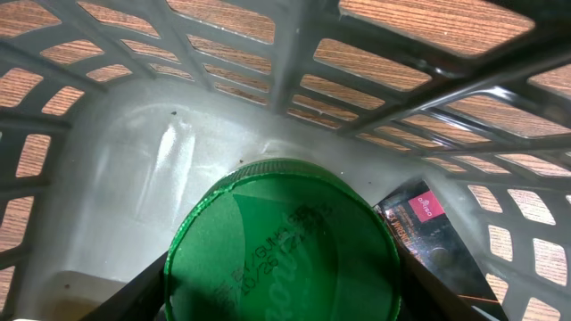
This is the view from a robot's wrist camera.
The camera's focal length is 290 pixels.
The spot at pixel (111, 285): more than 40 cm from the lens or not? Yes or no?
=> No
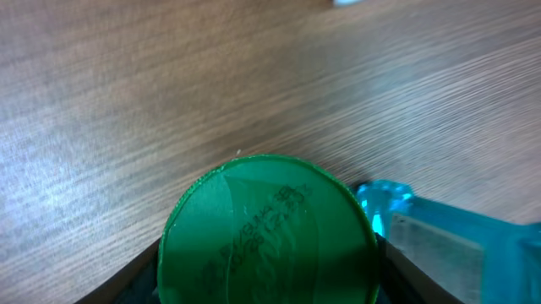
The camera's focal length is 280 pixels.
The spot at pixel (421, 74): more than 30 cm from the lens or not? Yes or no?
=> No
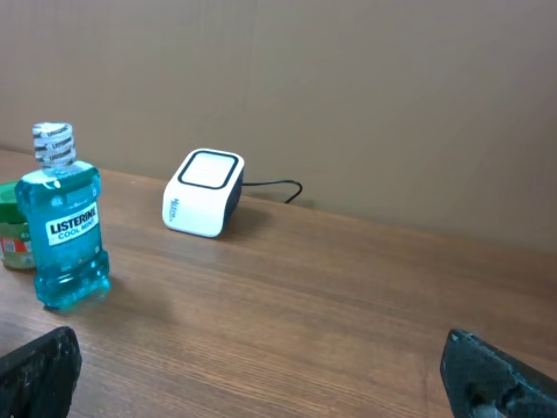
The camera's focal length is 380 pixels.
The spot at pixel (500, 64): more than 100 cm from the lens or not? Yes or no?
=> No
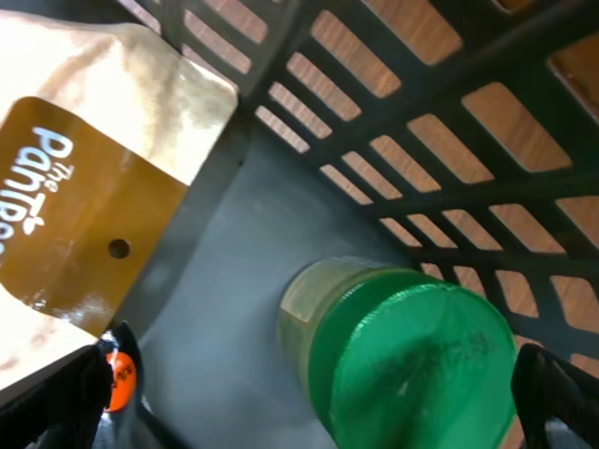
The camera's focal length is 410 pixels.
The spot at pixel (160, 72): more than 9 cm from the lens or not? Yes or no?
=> Yes
